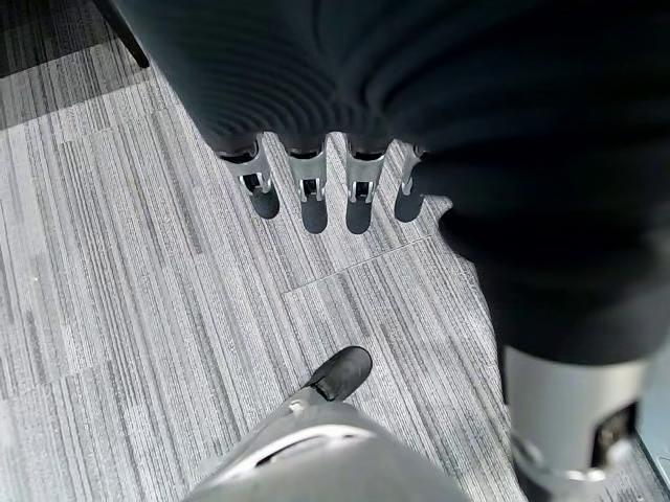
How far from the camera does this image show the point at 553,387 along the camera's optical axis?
0.265ft

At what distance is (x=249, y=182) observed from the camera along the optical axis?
0.14m

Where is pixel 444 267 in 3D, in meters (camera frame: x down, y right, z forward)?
(-0.004, 0.180, 0.577)

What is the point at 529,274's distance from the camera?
0.07 m

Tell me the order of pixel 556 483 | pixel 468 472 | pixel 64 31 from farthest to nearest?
pixel 64 31 → pixel 468 472 → pixel 556 483

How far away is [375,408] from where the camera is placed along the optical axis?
0.53 metres

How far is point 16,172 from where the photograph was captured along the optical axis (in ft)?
1.97

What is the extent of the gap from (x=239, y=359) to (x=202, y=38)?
1.761 feet

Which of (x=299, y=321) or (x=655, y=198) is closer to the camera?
(x=655, y=198)

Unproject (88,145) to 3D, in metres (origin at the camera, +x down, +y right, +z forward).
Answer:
(-0.233, -0.478, 0.614)

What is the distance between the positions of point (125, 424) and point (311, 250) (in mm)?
405

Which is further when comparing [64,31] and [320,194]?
[64,31]

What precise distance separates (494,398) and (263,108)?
0.58 metres

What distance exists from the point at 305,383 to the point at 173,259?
0.31m

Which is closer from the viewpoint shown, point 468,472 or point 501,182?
point 501,182

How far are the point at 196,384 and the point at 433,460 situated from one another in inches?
15.54

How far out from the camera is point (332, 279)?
57.0cm

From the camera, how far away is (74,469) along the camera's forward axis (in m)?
0.50

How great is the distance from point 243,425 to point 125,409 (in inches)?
7.46

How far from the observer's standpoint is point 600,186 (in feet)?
0.17

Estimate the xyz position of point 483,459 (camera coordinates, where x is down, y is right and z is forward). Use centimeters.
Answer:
(29.6, 21.8, 51.0)

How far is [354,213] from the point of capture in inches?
6.57

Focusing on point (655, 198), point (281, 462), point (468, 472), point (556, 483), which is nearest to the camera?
point (655, 198)
